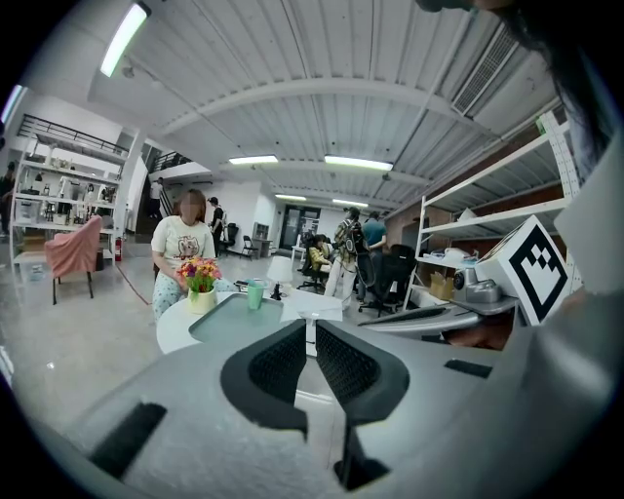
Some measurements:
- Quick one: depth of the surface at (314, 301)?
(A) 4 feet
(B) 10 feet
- A
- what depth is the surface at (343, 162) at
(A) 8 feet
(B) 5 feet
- A
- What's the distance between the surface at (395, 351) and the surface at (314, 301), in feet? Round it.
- 4 feet
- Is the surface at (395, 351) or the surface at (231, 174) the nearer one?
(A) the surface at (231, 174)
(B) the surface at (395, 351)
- B
